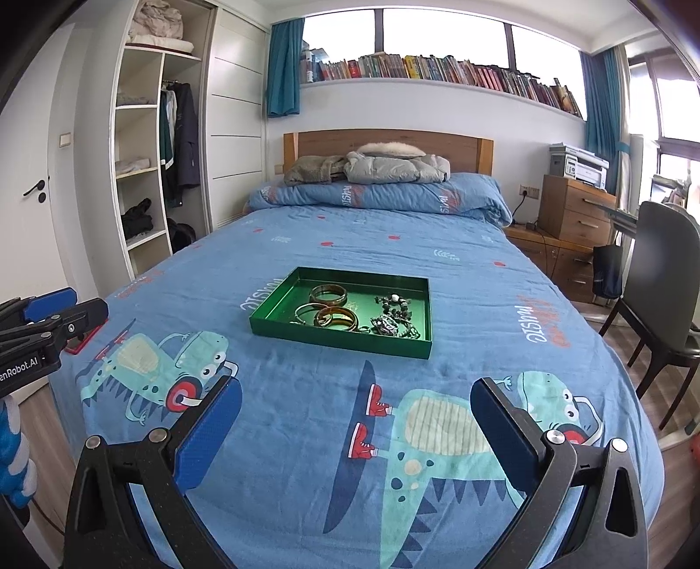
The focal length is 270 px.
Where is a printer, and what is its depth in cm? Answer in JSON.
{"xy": [567, 156], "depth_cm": 120.1}
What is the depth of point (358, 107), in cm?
164.8
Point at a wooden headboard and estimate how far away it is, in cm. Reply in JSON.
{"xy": [467, 152], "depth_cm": 158.3}
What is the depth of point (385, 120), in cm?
165.6
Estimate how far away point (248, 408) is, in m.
0.318
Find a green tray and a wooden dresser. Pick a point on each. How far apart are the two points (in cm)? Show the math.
Green tray: at (263, 324), depth ≈ 43.2 cm
Wooden dresser: at (567, 263), depth ≈ 142.2 cm
Difference in the image plane ≈ 162.9 cm
Depth difference = 142.2 - 43.2 = 99.0 cm
Straight-line distance = √(difference in the image plane² + depth difference²) = √(162.9² + 99.0²) = 190.6 cm
